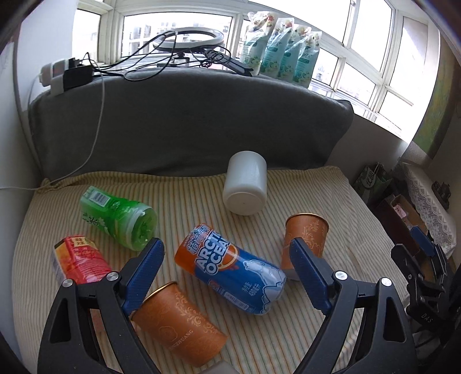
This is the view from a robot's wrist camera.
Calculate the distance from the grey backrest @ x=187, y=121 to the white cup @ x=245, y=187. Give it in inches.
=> 6.6 in
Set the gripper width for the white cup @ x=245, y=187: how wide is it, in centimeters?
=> 6.7 cm
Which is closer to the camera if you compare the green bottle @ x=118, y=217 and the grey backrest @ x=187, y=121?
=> the green bottle
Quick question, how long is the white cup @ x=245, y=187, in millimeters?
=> 113 mm
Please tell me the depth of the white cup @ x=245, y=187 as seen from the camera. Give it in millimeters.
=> 257 mm
